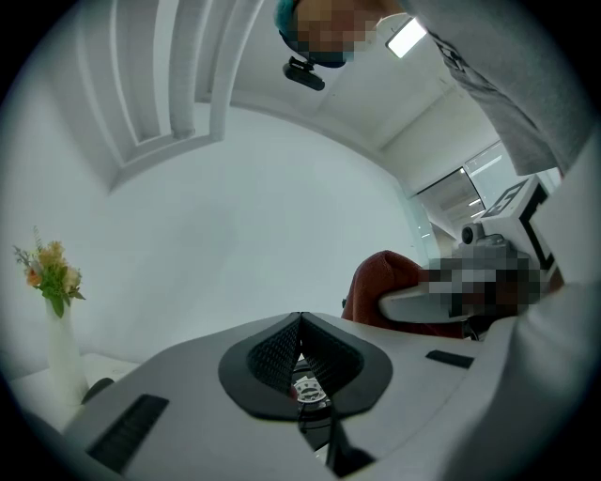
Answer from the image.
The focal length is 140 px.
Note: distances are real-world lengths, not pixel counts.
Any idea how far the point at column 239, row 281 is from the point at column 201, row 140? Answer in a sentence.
The segment joining the point at column 239, row 281 and the point at column 201, row 140 has a length of 22.7 inches.

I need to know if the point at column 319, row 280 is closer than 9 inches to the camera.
nope

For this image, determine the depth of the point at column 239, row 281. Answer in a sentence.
The camera is separated from the point at column 239, row 281 by 14.9 inches.

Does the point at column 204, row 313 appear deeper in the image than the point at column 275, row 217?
nope

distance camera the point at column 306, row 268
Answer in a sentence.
The point at column 306, row 268 sits 19.1 inches from the camera.

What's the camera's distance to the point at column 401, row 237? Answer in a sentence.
Relative to the camera, the point at column 401, row 237 sits at a depth of 34.7 inches.

